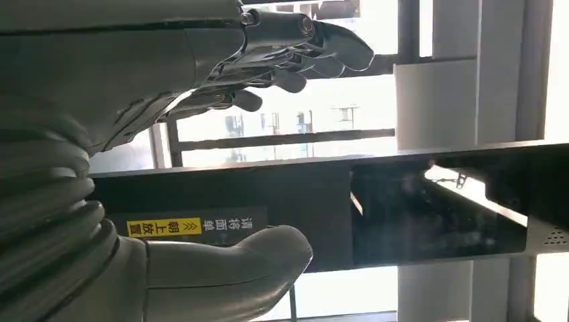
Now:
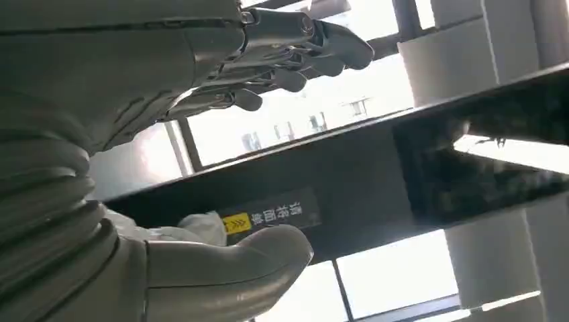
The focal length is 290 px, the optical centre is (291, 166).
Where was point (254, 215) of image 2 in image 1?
[206, 222]
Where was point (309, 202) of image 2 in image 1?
[260, 220]
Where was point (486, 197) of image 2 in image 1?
[421, 246]
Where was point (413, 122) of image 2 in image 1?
[373, 167]
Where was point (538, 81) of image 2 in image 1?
[488, 154]
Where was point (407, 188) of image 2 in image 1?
[354, 225]
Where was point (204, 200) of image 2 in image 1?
[167, 199]
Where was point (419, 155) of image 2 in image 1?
[371, 197]
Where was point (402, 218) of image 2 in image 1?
[344, 250]
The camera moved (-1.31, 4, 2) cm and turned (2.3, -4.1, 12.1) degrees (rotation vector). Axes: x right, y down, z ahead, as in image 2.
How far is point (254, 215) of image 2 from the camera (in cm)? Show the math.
Match in image 1: (206, 222)
Lens distortion: small
Corrected for the turn = (206, 222) rotated by (-2.3, 4.1, -12.1) degrees = (242, 247)
Shift in y = 247 − 215 = 32 px
Pixels from centre = 247 − 166 = 81 px
Depth = (focal length × move down − pixels from centre × move ahead) ÷ shift = (290 × 4 − 81 × 2) ÷ 32 = (1160 − 162) ÷ 32 = 998 ÷ 32 = 31.2 cm
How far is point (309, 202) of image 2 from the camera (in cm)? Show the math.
Match in image 1: (260, 220)
Lens distortion: small
Corrected for the turn = (260, 220) rotated by (-2.3, 4.1, -12.1) degrees = (294, 235)
Shift in y = 235 − 202 = 33 px
Pixels from centre = 235 − 166 = 69 px
Depth = (focal length × move down − pixels from centre × move ahead) ÷ shift = (290 × 4 − 69 × 2) ÷ 33 = (1160 − 138) ÷ 33 = 1022 ÷ 33 = 31.0 cm
